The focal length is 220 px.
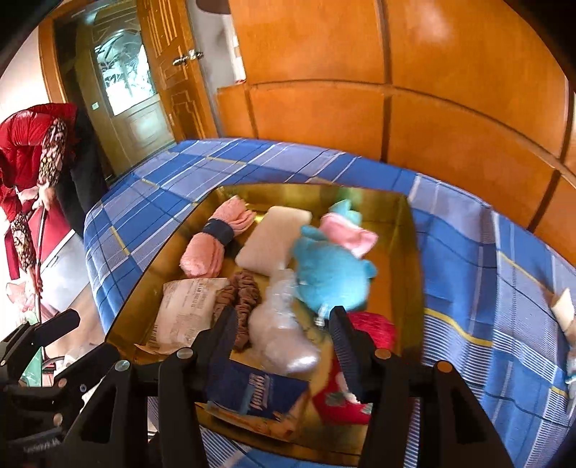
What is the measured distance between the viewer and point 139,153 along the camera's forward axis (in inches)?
103.09

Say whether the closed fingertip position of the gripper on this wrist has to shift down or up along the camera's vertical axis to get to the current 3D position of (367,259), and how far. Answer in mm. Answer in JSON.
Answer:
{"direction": "up", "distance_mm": 27}

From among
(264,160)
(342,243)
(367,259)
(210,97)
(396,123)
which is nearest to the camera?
(342,243)

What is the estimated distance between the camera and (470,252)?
0.735 feet

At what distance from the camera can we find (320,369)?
154mm

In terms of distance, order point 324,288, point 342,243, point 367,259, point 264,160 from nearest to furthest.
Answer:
point 324,288, point 342,243, point 367,259, point 264,160

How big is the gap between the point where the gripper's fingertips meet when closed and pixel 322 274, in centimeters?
4.8

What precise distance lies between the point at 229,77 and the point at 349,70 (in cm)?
107.4

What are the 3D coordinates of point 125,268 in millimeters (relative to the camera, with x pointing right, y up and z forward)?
(-268, -28, 306)

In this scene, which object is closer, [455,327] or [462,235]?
[455,327]

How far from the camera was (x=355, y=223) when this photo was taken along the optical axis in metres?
0.253

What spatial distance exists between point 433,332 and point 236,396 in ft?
0.610

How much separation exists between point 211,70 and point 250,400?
4.734ft

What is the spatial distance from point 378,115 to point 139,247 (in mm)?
523

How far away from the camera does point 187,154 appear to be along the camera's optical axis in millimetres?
611

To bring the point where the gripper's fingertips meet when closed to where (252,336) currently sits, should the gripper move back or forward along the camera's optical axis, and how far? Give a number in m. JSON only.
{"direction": "forward", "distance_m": 0.055}

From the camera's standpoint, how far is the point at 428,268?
220mm

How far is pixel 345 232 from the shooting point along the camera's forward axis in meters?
0.225

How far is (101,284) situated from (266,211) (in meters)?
0.320

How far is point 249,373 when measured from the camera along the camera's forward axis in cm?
15.6

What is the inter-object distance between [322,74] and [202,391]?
1.737 feet

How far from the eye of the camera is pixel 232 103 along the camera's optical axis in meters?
0.584

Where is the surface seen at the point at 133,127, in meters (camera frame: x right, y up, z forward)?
(-2.214, 1.824, 2.333)

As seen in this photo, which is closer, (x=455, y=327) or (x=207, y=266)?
(x=455, y=327)

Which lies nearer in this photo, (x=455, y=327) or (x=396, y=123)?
(x=455, y=327)

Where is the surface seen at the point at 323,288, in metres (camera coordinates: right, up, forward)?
(0.030, -0.028, 0.162)

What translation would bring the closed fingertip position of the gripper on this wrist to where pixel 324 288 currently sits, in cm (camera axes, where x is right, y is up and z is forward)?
(3.0, 0.9, 3.2)
